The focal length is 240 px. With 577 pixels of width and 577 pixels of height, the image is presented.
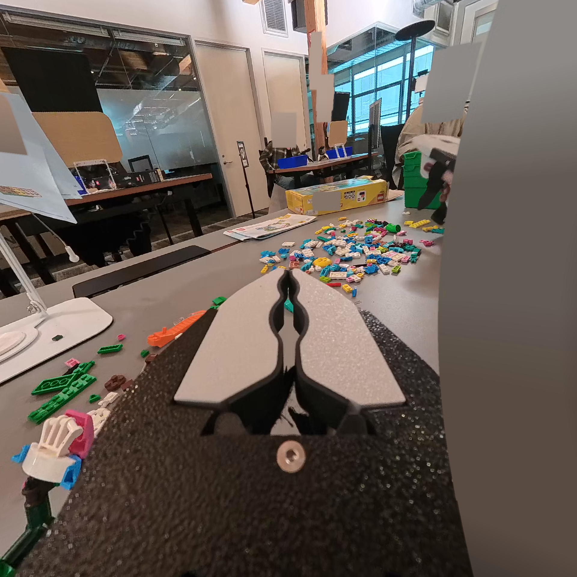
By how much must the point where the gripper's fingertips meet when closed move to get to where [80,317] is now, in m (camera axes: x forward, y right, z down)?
(0.204, -0.300, 0.051)

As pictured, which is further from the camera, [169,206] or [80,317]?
[169,206]

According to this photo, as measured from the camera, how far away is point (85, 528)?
42 millimetres

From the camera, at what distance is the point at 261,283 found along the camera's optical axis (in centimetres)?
11.1

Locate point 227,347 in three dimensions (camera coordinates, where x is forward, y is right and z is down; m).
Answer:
(0.079, -0.020, 0.019)

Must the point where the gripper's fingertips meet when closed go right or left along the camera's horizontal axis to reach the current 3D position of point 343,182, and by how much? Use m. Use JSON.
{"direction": "right", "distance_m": 0.180}

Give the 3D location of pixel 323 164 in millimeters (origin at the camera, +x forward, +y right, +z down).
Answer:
(2424, 348, -1244)

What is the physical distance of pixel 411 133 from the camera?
1.949 meters

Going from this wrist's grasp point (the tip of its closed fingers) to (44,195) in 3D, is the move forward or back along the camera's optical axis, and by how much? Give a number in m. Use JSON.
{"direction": "forward", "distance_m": 0.147}

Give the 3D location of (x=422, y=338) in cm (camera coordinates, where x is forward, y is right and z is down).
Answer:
(22.6, 12.5, 4.7)

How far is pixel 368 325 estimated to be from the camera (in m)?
0.089

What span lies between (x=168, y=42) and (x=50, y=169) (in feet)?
14.168

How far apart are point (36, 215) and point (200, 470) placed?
5.773 feet

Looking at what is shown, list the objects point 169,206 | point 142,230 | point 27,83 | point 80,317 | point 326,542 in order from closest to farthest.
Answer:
point 326,542, point 80,317, point 27,83, point 142,230, point 169,206

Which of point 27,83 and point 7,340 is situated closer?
point 7,340

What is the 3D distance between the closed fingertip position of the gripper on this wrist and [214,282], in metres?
0.281

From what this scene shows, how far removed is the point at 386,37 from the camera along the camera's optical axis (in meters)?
4.274

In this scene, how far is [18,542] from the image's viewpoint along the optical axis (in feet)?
0.337

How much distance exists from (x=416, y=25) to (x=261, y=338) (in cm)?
416.3

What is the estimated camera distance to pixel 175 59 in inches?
127.65

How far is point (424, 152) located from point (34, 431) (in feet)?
1.902

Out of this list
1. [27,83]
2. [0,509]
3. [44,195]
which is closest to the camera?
[0,509]

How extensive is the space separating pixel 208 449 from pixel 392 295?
0.285m

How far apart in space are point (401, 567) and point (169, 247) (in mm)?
687

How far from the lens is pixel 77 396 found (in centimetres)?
22.1

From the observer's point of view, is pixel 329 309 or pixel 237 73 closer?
pixel 329 309

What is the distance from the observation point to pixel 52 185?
31.0cm
